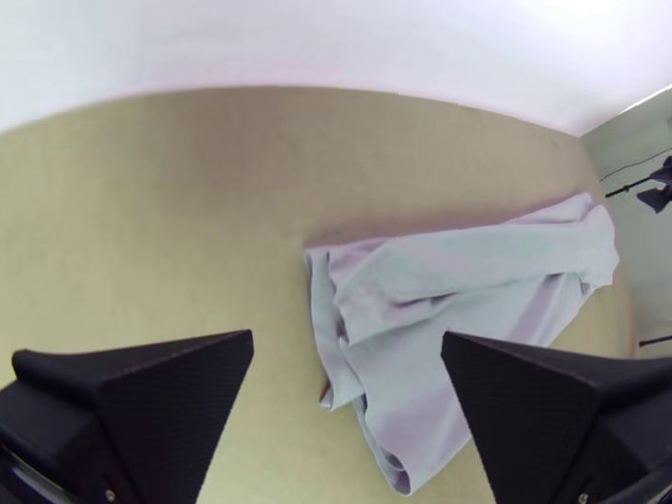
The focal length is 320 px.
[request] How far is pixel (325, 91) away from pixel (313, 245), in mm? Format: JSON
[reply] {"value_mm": 153}
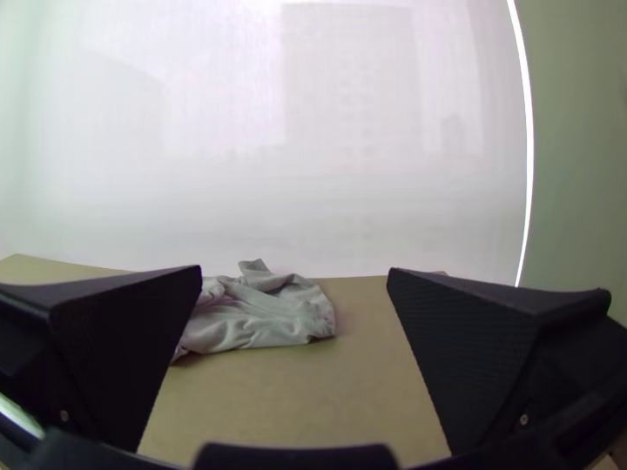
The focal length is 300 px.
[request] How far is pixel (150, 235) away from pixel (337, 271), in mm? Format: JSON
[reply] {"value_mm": 416}
